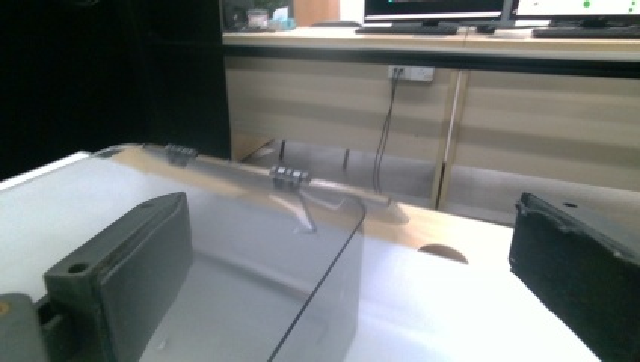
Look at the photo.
Q: Tell me if pixel x=414, y=189 is farther away than pixel x=526, y=121.
A. Yes
B. No
A: A.
Q: Tell me if pixel x=24, y=49 is farther away than pixel x=276, y=142.
A. No
B. Yes
A: A.
Q: Tell me if pixel x=292, y=308 is farther away than pixel x=328, y=32.
A. No
B. Yes
A: A.
